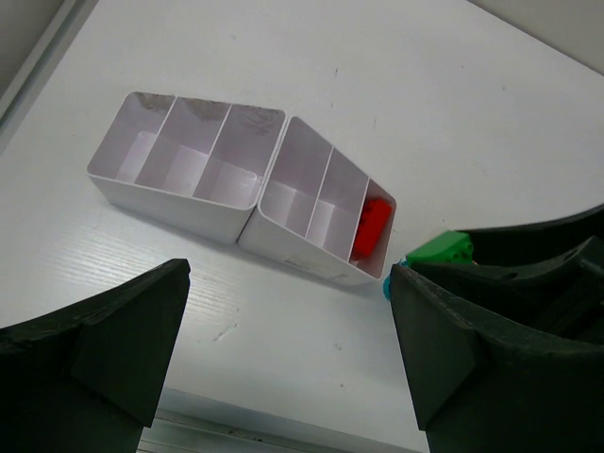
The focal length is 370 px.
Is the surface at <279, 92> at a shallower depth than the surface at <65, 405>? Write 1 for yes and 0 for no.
0
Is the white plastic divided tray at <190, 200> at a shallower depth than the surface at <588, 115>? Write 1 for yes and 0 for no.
1
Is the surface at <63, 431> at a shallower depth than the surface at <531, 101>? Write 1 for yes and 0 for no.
1
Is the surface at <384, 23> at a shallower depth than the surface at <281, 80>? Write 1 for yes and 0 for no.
0
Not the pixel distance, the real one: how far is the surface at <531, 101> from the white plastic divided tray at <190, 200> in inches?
about 23.8 inches
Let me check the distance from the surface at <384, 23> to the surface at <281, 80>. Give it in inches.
about 8.3 inches
